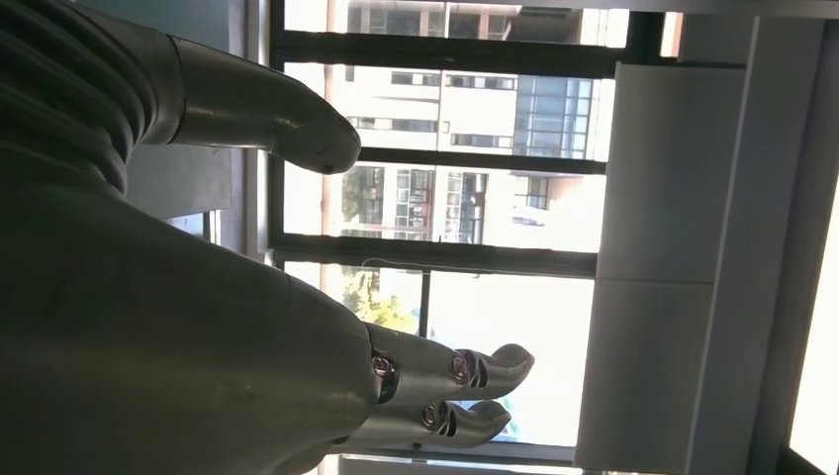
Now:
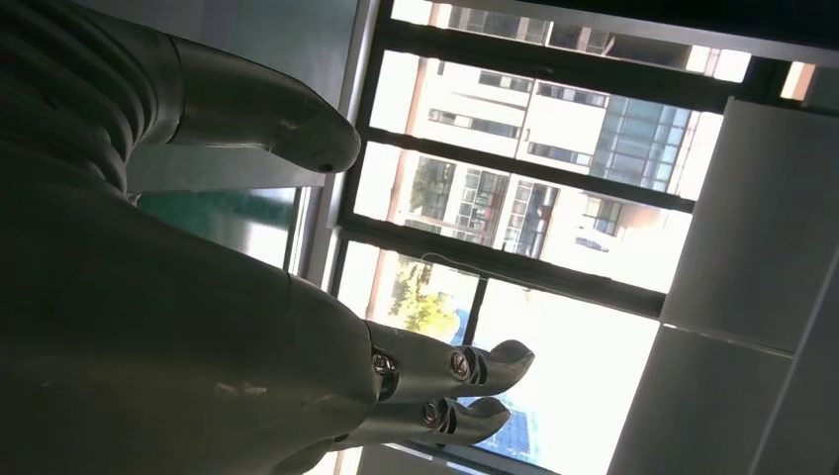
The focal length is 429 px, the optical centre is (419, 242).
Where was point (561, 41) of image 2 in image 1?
[459, 30]
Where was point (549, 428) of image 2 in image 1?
[521, 405]
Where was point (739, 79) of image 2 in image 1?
[623, 44]
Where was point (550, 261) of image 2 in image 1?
[492, 244]
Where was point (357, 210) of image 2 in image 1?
[288, 229]
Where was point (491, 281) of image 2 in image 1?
[434, 274]
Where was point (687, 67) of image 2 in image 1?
[580, 41]
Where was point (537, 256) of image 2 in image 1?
[479, 242]
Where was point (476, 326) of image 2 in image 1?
[427, 322]
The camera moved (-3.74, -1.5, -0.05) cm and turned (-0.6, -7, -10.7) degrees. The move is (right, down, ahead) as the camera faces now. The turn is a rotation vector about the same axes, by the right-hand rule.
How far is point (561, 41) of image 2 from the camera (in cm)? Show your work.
Match in image 1: (459, 30)
Lens distortion: small
Corrected for the turn = (459, 30) rotated by (0.6, 7, 10.7) degrees = (553, 35)
Parallax in x = 553 - 561 = -8 px, too small to triangulate
Depth by eye ~ 231.0 cm
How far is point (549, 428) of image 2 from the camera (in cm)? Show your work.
Match in image 1: (521, 405)
Lens distortion: small
Corrected for the turn = (521, 405) rotated by (0.6, 7, 10.7) degrees = (544, 427)
Parallax in x = 544 - 549 = -5 px, too small to triangulate
Depth by eye ~ 259.4 cm
